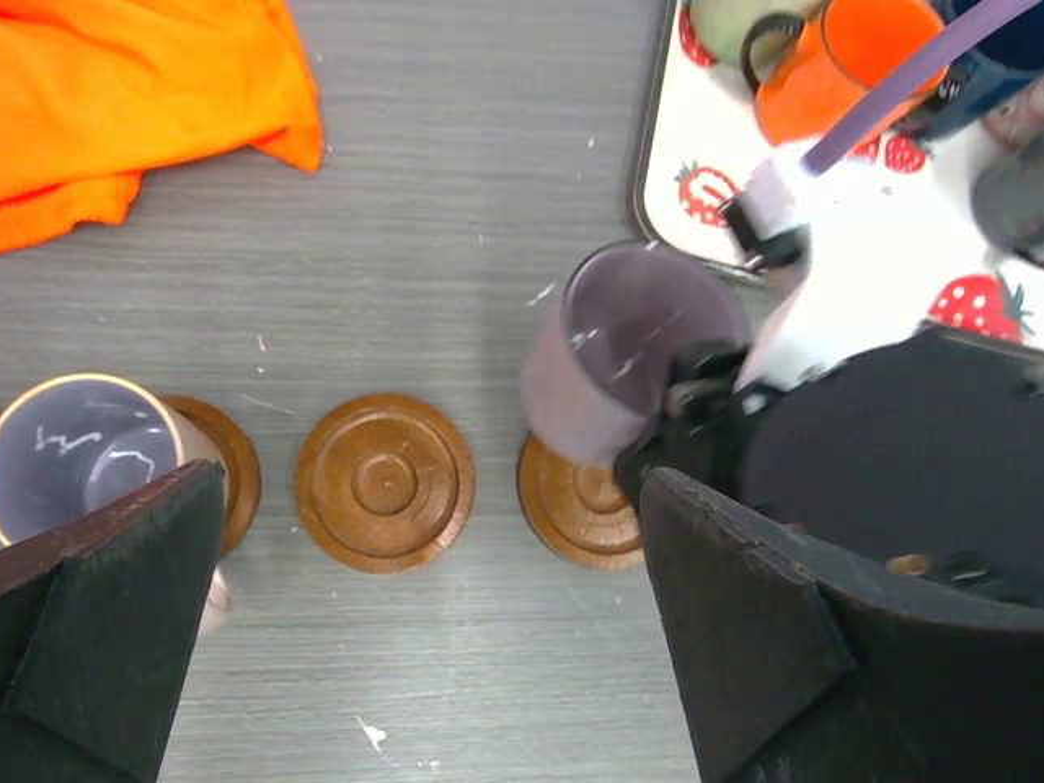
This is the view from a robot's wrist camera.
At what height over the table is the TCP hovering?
roughly 0.291 meters
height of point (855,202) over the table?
roughly 0.268 meters
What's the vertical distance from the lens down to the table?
roughly 0.440 meters
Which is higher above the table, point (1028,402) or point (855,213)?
point (1028,402)
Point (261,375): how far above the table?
roughly 0.000 meters
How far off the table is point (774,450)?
roughly 0.298 meters
